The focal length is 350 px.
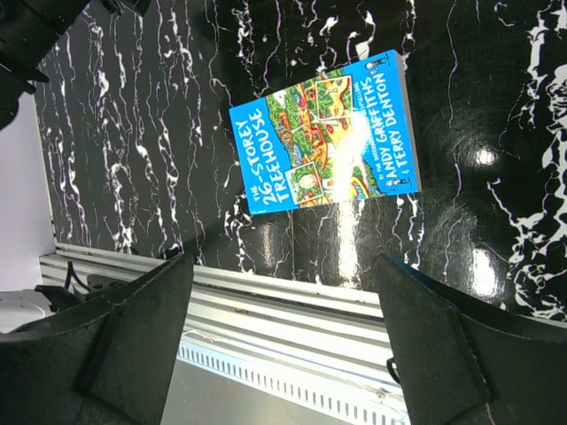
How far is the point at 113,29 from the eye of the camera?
1.745ft

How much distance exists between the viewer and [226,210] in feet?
1.549

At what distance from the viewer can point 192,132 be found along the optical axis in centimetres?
48.1

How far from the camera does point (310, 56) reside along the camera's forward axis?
0.374m

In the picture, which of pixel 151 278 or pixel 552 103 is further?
pixel 552 103

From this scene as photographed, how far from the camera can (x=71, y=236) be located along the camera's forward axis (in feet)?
2.299

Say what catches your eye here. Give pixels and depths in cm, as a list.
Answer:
- blue book (323, 146): 35.9 cm
- table (133, 132): 54.7 cm

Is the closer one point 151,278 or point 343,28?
point 151,278

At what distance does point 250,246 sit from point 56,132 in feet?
1.618

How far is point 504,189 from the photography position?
0.302 meters

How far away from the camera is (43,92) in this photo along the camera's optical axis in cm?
66.6

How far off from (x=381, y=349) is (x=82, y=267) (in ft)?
2.004

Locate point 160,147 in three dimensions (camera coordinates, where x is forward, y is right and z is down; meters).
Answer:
(0.519, -0.189, -0.103)

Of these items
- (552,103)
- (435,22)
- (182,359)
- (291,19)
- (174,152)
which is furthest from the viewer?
(182,359)

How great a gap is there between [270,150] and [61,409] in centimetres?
34.6

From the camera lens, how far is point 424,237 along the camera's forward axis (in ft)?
1.127

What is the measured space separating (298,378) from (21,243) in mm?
690

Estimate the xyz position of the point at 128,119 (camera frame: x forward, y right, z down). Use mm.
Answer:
(548, -253, -153)
